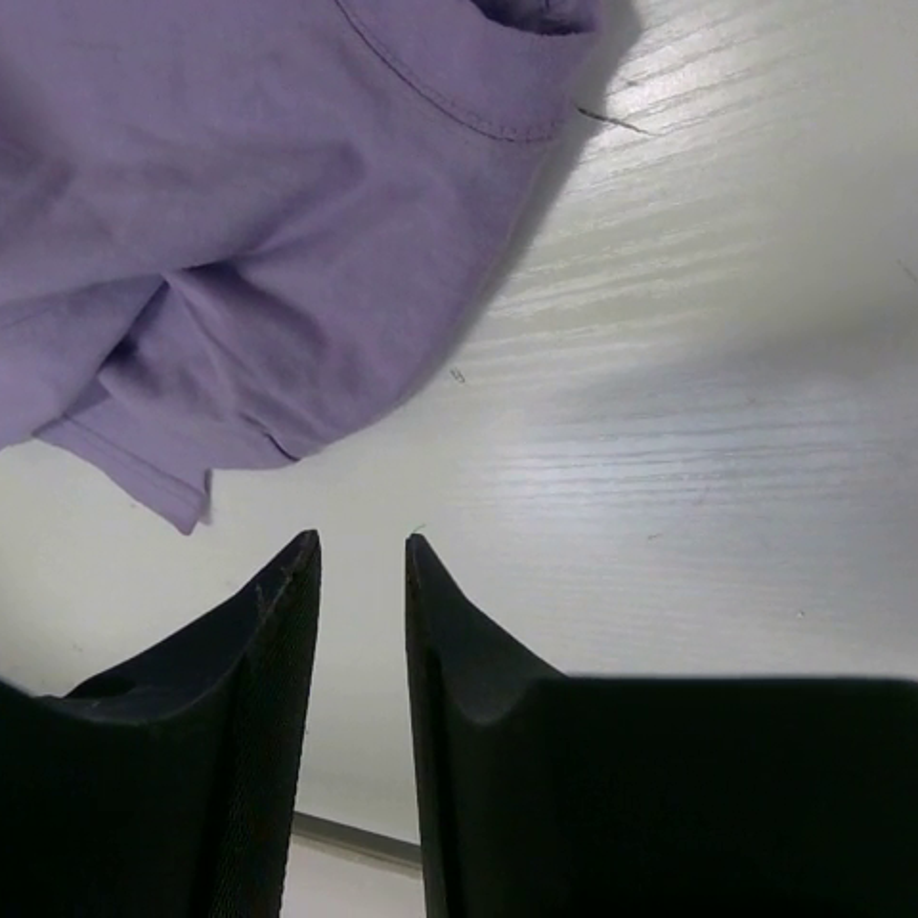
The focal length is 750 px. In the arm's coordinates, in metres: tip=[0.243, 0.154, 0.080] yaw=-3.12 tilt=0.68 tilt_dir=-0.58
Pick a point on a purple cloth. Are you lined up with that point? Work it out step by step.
Purple cloth: pixel (205, 228)
Spot straight below the gripper: (512, 422)
Error right in the image ≈ -0.085 m
Error up in the image ≈ 0.044 m
Image right, in the arm's axes = (cos(yaw), sin(yaw)) = (cos(-3.12), sin(-3.12)) = (-1.000, -0.022)
Image up, in the arm's axes = (-sin(yaw), cos(yaw)) = (0.022, -1.000)
Move = error right * image right + error up * image up = -0.085 * (-1.000, -0.022) + 0.044 * (0.022, -1.000) = (0.086, -0.042) m
Goal = tip + move = (0.243, 0.154) + (0.086, -0.042) = (0.329, 0.112) m
Length of the move = sqrt(0.086^2 + (-0.042)^2) = 0.096 m
Lined up (within 0.02 m)? 0.096 >= 0.02, so no
